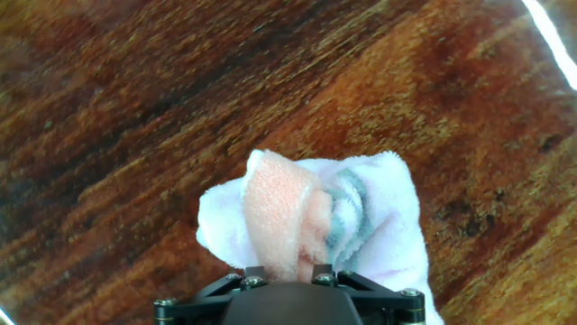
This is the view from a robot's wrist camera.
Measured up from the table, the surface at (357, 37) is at 0.00 m.
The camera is 0.29 m above the table.
